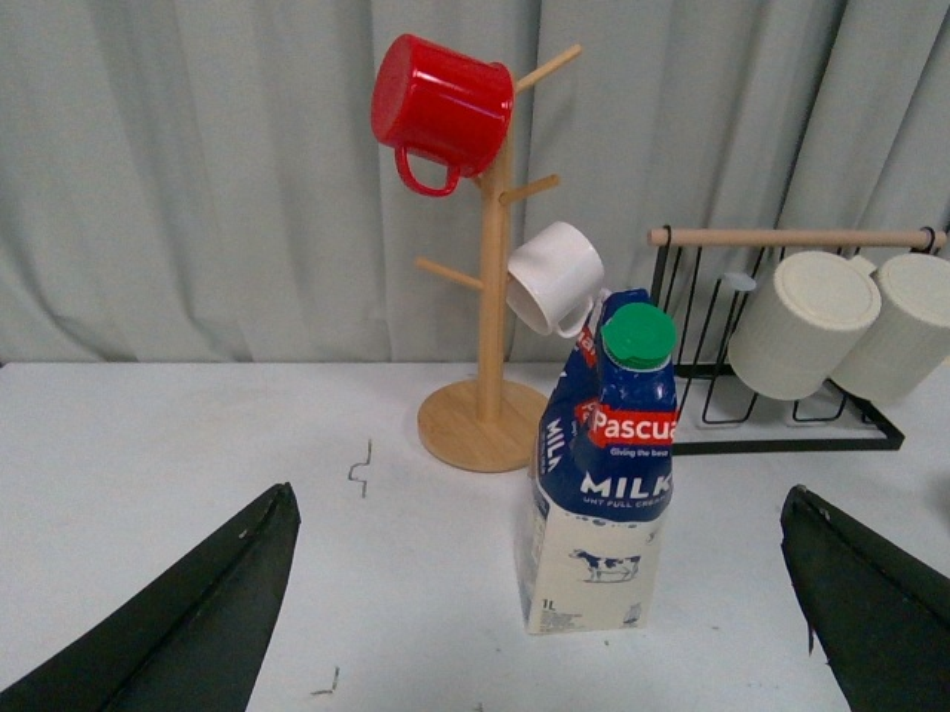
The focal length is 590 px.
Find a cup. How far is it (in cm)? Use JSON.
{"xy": [555, 270], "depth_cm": 45.6}
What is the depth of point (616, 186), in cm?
50.5
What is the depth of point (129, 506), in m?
0.45
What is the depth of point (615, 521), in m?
0.29
